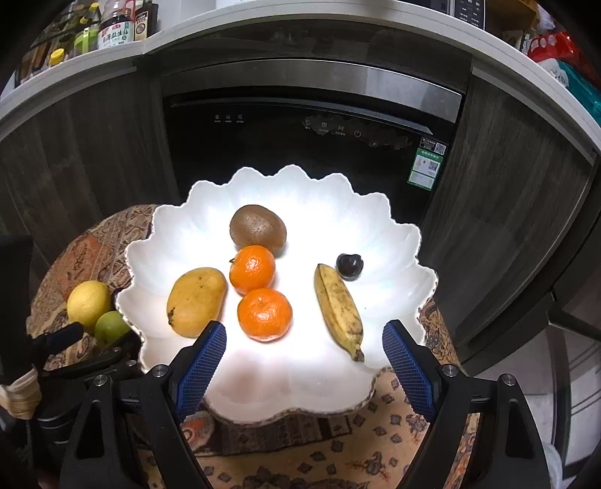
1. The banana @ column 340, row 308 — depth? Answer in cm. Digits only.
19.1
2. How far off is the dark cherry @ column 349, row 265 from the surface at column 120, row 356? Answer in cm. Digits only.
21.6
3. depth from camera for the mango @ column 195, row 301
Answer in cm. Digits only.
17.6
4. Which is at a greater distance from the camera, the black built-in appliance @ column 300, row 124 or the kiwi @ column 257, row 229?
black built-in appliance
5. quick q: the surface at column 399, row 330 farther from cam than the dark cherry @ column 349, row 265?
Nope.
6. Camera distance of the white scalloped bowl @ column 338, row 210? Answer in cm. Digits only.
28.1
